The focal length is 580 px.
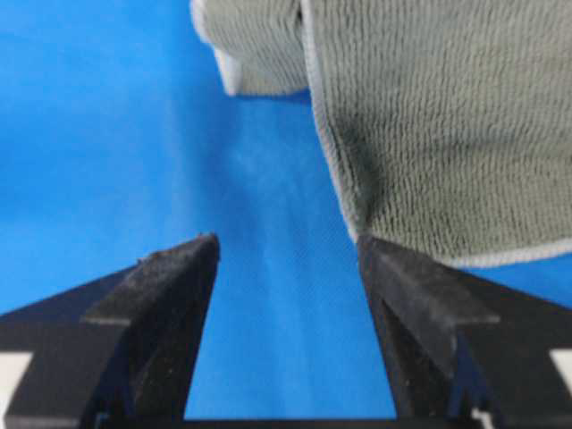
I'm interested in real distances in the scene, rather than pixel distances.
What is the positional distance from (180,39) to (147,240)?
8.7 centimetres

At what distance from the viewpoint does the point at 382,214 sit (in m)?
0.23

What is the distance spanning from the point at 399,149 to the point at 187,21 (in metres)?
0.11

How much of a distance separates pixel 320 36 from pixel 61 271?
0.14 m

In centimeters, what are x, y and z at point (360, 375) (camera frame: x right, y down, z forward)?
(3.0, 6.0, 22.8)

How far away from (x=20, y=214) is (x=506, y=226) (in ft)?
0.66

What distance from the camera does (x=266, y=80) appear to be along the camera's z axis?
23.4 cm

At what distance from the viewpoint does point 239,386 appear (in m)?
0.23

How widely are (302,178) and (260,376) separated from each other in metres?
0.08

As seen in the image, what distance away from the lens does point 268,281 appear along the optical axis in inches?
9.29

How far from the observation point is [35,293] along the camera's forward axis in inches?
9.65

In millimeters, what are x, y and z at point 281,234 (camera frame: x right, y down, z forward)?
(0, 5, 236)

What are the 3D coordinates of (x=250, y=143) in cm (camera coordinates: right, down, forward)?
(-1.3, -3.3, 24.1)

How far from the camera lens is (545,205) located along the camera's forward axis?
0.23 meters

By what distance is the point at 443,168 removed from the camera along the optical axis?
0.755ft

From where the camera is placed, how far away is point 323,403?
0.748ft

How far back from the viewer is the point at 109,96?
0.25m

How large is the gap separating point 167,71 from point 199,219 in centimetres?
6.5
